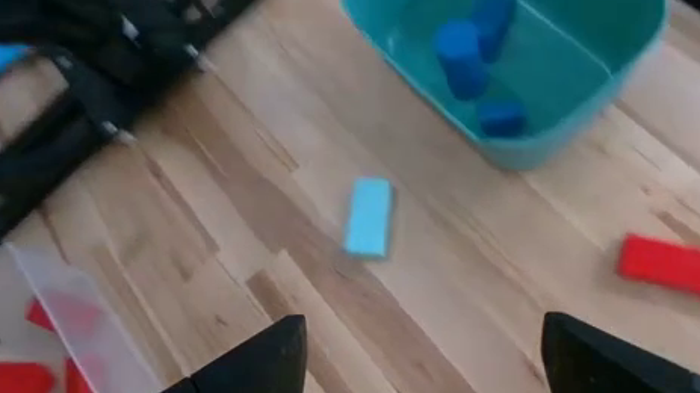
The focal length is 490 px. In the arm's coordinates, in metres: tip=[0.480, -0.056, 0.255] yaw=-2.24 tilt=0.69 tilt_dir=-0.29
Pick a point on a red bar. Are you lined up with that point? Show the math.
Red bar: pixel (697, 271)
Spot straight below the gripper: (505, 371)
Error right in the image ≈ 0.128 m
Error up in the image ≈ 0.063 m
Image right, in the arm's axes = (cos(yaw), sin(yaw)) = (cos(-2.24), sin(-2.24)) = (-0.620, -0.784)
Image up, in the arm's axes = (-sin(yaw), cos(yaw)) = (0.784, -0.620)
Move = error right · image right + error up · image up = 0.128 · (-0.620, -0.784) + 0.063 · (0.784, -0.620) = (-0.030, -0.139) m
New position = tip + move = (0.480, -0.056) + (-0.030, -0.139) = (0.450, -0.195) m
Length of the move = √((-0.030)² + (-0.139)²) = 0.142 m
Lined up (within 0.02 m)? 0.142 ≥ 0.02, so no
